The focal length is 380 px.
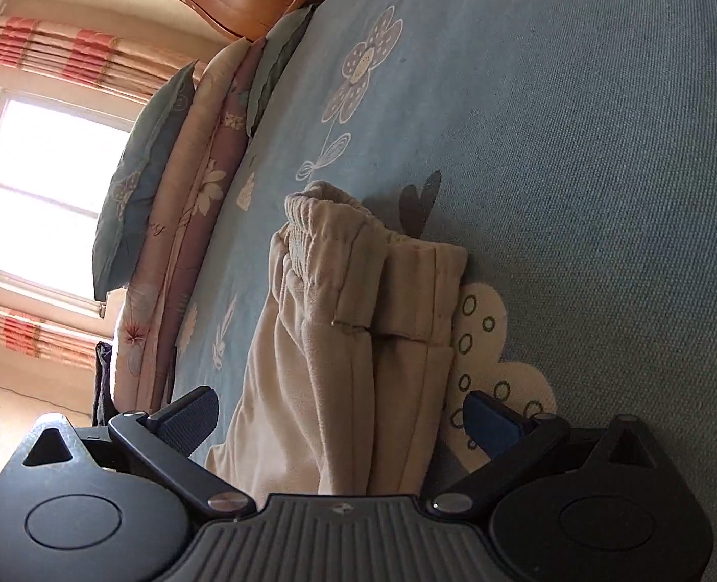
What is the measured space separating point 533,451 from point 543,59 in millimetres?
154

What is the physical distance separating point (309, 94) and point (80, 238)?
2562 millimetres

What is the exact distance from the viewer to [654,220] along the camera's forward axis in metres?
0.09

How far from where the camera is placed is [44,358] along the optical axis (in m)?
2.13

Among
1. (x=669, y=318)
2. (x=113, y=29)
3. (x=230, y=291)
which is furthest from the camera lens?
(x=113, y=29)

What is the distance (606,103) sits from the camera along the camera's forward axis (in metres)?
0.10

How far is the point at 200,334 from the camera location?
0.62 m

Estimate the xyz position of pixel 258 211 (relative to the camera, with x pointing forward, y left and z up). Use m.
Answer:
(0.477, 0.129, 0.104)

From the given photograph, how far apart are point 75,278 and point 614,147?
3037 mm

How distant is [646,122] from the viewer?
87 mm

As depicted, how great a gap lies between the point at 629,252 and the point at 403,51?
22.4cm

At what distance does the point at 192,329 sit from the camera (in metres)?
0.74

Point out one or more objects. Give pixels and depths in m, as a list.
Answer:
- elastic waistband [334,231]: 0.142 m

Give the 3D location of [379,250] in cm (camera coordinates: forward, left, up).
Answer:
(15.2, -0.8, 1.6)

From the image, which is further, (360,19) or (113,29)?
(113,29)

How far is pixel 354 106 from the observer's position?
28.8 cm

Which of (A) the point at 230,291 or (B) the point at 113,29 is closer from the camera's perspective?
(A) the point at 230,291

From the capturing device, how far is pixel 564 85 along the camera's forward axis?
119 millimetres
